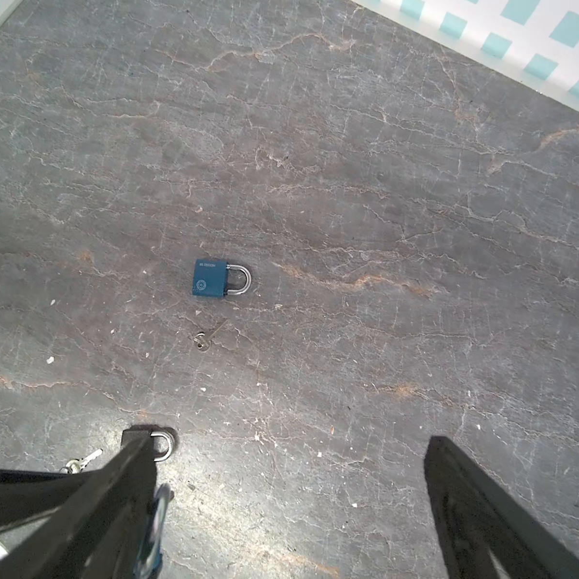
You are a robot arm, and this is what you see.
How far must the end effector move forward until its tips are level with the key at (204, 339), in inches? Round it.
9 in
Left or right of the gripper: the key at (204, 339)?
Left
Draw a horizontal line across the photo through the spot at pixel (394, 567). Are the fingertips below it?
No
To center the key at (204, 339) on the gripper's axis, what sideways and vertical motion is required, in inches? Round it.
3 in left; 5 in down
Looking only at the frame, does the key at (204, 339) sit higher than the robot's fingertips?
Yes
